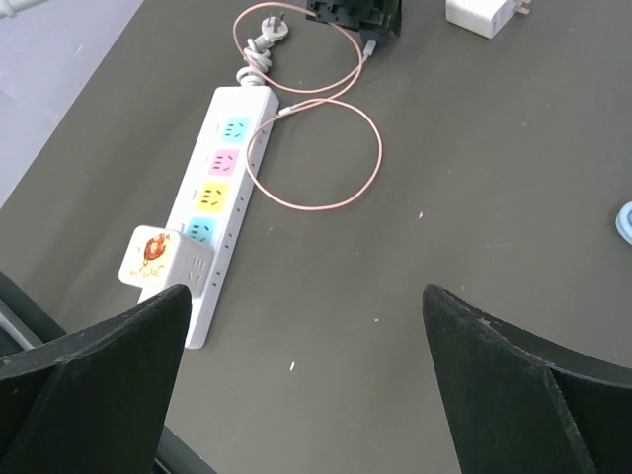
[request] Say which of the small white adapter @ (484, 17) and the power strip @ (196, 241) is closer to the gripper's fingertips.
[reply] power strip
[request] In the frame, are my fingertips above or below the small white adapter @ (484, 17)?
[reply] below
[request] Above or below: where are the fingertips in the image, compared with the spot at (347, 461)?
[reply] above
